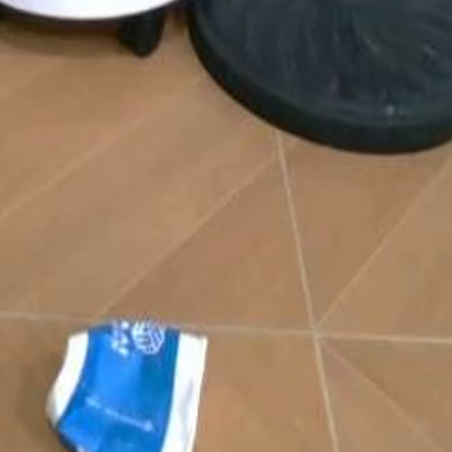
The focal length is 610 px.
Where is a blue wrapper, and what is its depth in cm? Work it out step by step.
Position in the image: (127, 411)
Edges: (51, 391), (194, 427)
Size in pixels = √((194 − 51)² + (427 − 391)²) = 147 px
Real size ≈ 11.1 cm
Depth = focal length × real size / size in pixels = 610 × 11.1 / 147 = 46.1 cm
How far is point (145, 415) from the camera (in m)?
0.464
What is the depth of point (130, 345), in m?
0.491
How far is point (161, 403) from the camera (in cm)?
46.8
